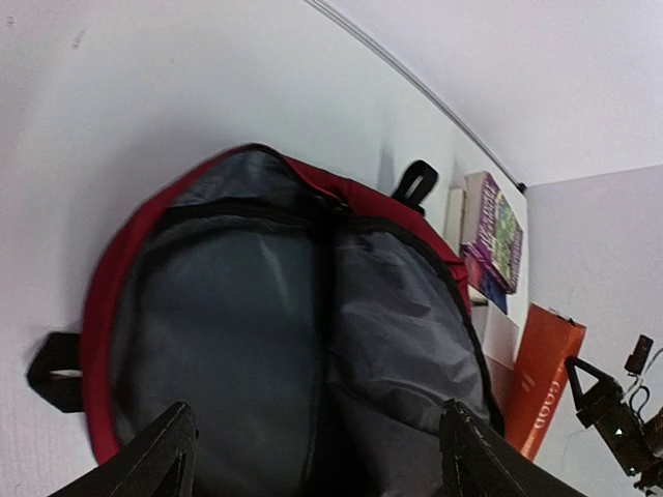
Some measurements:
What's the depth to point (293, 367) in inches?
Answer:
About 11.1 inches.
What's the as-the-crow-flies distance from point (401, 152) to point (293, 367) in inches?
Answer:
About 12.0 inches.
Estimate, in the real 3D scene, the distance from point (335, 438) to point (394, 406). Give it in inches.
Answer:
About 2.7 inches.
Camera distance of point (394, 406) in inches?
Answer:
About 10.5 inches.
How far from the camera would you say point (496, 191) is in inches?
Answer:
About 20.7 inches.
Judge whether point (119, 53) lies more than 4.3 inches away from the camera. Answer yes or no.
Answer:
Yes.
